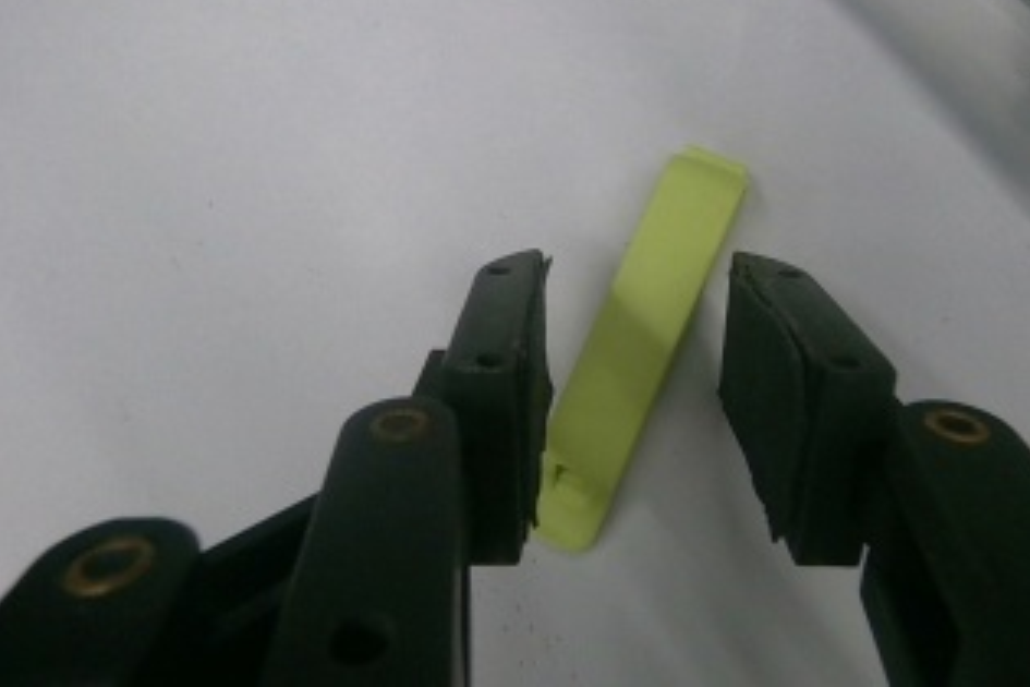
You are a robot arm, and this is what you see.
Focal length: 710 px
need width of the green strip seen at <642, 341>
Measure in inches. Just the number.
0.5
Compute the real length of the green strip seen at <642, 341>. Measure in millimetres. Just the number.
67
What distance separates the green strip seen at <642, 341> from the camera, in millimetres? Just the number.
108
